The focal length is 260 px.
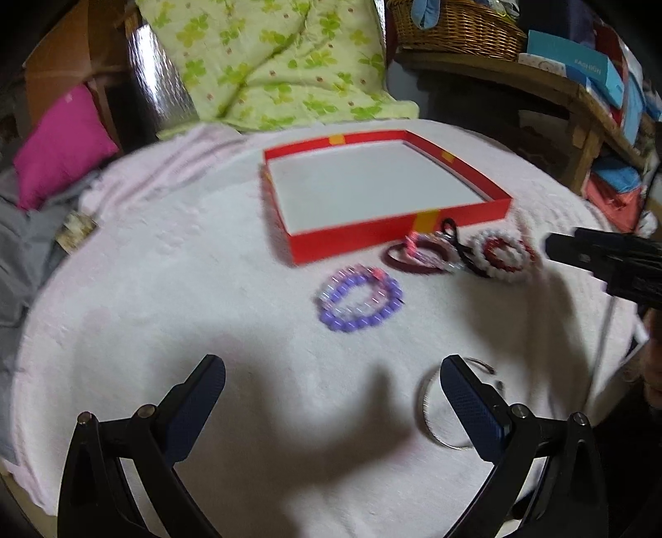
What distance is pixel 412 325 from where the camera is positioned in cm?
17.5

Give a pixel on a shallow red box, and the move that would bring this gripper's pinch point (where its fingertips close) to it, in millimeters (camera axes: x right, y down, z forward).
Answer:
(356,240), offset (22, -72, 86)

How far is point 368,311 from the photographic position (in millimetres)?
184

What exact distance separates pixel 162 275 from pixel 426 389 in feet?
0.89

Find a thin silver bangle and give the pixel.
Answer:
(430,414)

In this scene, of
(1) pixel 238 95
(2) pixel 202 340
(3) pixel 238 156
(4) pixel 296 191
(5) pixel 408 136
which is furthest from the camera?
(1) pixel 238 95

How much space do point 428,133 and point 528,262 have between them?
46.1 centimetres

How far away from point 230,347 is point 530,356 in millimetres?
231

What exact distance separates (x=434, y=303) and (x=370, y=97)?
0.84 metres

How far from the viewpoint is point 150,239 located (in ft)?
0.93

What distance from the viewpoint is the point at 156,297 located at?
0.21m

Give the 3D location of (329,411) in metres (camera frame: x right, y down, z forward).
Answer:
(-0.001, 0.078, 0.142)

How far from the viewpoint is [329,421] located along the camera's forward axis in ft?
0.45

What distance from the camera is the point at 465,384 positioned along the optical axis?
82 millimetres

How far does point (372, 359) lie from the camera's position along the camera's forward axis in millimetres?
162

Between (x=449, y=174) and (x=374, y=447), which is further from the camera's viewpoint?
(x=449, y=174)

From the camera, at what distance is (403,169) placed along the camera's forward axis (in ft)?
1.09

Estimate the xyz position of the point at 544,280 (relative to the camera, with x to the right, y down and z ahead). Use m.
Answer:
(0.213, -0.004, 0.187)

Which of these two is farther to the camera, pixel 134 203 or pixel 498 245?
pixel 134 203
